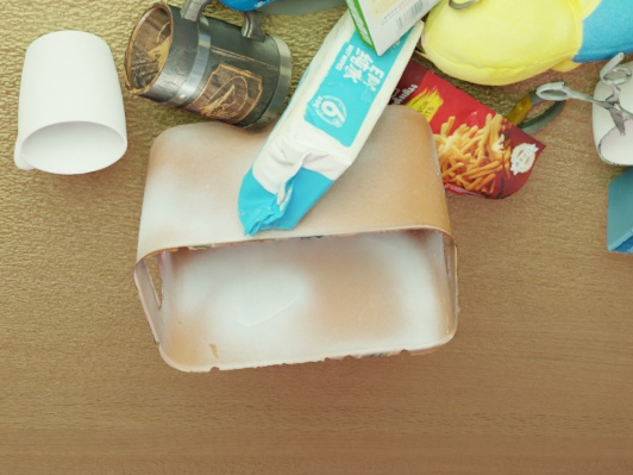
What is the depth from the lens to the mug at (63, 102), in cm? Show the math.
Edge pixels: (70, 30), (70, 175)
Real span parallel to the image plane ≈ 11.5 cm
Apparent span = 175 - 30 = 145 px
Focal length ≈ 1090 px
Distance from the camera = focal length · real span / apparent span = 1090 · 11.5 / 145 = 86.4 cm
